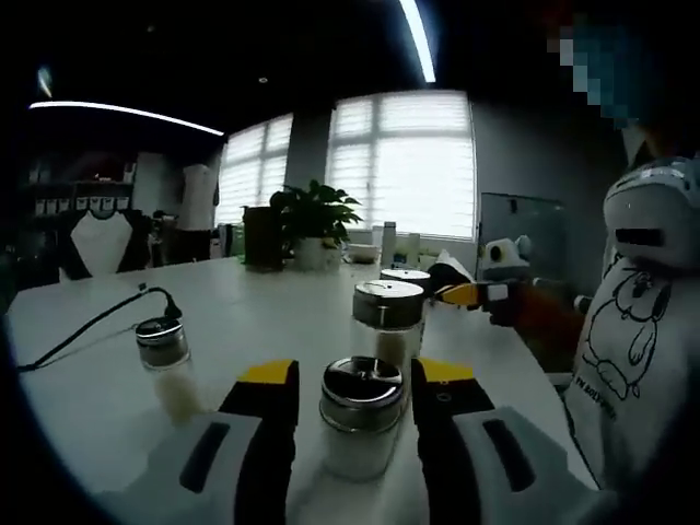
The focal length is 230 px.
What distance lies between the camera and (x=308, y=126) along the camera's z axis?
2754mm

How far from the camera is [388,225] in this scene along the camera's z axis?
45.80 inches

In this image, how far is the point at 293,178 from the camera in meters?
2.908

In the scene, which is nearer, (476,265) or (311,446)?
(311,446)

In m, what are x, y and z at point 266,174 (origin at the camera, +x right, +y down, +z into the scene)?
(-1.388, -1.305, 3.145)

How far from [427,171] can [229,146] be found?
3610 millimetres

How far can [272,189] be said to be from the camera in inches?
122.48

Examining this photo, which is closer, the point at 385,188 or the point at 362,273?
the point at 362,273

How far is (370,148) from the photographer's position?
252.0 cm

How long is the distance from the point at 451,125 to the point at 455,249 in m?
1.423

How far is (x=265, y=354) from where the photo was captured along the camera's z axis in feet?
0.878

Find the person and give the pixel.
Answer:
[629,328]

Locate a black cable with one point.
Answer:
[95, 321]

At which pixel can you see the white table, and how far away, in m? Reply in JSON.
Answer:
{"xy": [263, 317], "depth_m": 0.392}

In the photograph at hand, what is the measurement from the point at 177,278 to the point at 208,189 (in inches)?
79.28

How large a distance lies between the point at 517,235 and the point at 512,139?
3.568ft

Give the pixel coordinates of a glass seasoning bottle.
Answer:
[359, 432]

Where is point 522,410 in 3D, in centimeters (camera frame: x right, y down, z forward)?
(17.3, 15.8, 15.3)

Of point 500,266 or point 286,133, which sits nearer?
point 500,266

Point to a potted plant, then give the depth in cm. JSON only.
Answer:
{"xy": [312, 213], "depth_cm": 90.5}

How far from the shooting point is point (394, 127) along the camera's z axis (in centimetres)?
237.4

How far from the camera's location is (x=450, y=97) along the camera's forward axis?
2059 millimetres
